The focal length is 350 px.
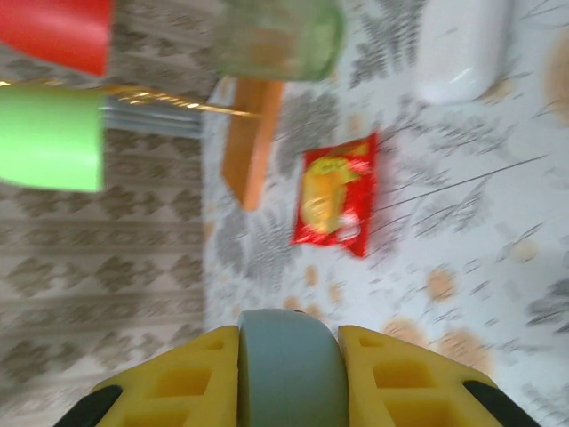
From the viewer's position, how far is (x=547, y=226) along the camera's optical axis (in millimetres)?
144

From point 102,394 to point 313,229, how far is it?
227 millimetres

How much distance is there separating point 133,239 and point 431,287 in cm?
63.5

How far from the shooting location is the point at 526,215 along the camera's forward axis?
152 millimetres

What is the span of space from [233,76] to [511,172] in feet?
0.686

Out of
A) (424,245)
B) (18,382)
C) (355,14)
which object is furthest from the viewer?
(18,382)

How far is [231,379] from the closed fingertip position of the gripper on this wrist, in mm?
30

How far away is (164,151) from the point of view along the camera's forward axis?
754 mm

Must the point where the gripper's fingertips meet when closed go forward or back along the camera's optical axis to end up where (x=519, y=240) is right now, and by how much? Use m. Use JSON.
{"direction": "forward", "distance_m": 0.061}

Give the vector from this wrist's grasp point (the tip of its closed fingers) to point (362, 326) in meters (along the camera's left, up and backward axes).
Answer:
(-0.053, -0.046, -0.156)

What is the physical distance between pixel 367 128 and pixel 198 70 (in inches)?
18.04

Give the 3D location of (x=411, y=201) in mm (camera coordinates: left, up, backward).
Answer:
(-76, 7, -212)

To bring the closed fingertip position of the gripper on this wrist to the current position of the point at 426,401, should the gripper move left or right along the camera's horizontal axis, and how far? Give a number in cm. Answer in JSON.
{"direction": "right", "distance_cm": 2.2}

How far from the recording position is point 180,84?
0.649 metres

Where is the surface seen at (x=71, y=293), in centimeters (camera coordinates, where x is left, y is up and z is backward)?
(39.6, -14.7, -63.2)

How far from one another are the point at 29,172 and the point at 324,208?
0.224 metres

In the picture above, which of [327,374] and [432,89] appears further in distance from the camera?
[432,89]

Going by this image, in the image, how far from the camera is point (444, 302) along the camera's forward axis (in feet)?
0.617

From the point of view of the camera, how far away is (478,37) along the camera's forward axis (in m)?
0.155

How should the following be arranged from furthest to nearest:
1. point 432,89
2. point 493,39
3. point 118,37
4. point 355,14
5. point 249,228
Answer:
point 118,37
point 249,228
point 355,14
point 432,89
point 493,39

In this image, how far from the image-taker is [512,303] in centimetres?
15.6

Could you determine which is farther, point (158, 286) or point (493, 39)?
point (158, 286)

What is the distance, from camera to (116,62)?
0.574 m

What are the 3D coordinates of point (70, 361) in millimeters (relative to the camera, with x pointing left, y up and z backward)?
(386, -265, -612)

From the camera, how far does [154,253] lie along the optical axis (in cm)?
70.8

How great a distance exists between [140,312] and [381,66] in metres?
0.636

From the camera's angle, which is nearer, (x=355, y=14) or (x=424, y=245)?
(x=424, y=245)
